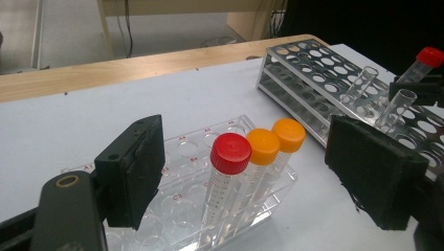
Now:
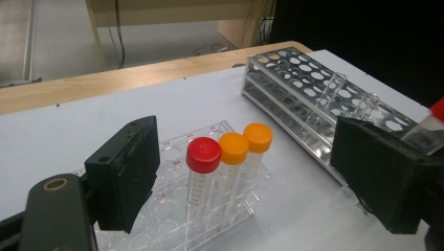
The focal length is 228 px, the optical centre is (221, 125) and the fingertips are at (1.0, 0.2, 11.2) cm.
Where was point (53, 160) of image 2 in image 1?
[61, 150]
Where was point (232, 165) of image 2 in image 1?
[260, 165]
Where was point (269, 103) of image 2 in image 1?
[285, 97]
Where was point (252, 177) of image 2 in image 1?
[276, 178]
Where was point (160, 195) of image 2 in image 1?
[177, 194]
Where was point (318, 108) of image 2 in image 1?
[343, 104]
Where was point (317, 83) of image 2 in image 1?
[341, 78]
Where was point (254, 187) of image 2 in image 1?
[278, 189]
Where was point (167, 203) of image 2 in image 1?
[183, 204]
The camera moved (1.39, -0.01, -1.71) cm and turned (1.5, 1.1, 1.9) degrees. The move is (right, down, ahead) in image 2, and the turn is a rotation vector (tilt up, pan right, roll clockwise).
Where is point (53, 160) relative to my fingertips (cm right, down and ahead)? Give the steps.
In image 1: (61, 150)
Lens distortion: small
Corrected for the turn = (61, 150) rotated by (-1.5, -1.1, -1.9) degrees = (55, 162)
Shift in x = 55 - 53 = 2 px, too small to triangulate
Estimated depth ≈ 26.0 cm
Right of the camera ≈ -19.4 cm
Down from the camera ≈ 4.0 cm
Offset = (right, down, depth) - fingertips = (-19.4, 4.0, 26.0) - (1.0, 0.2, 11.2) = (-20.4, 3.8, 14.8) cm
Between the fingers? no
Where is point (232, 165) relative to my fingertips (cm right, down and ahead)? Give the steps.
In image 1: (260, 165)
Lens distortion: small
Corrected for the turn = (260, 165) rotated by (-1.5, -1.1, -1.9) degrees = (257, 170)
Shift in x = 257 - 232 = 25 px
Pixels from centre = 257 - 221 = 36 px
Depth = (focal length * move right - pixels from centre * move ahead) / shift = (228 * 1.39 - 36 * (-1.71)) / 25 = (316.92 - (-61.56)) / 25 = 378.48 / 25 = 15.1 cm
Right of the camera = (x - centre x) * depth / focal length = (232 - 221) * 15.1 / 228 = 0.7 cm
Down from the camera = (y - centre y) * depth / focal length = (165 - 125) * 15.1 / 228 = 2.6 cm
Offset = (right, down, depth) - fingertips = (0.7, 2.6, 15.1) - (1.0, 0.2, 11.2) = (-0.3, 2.4, 3.9) cm
Between the fingers? no
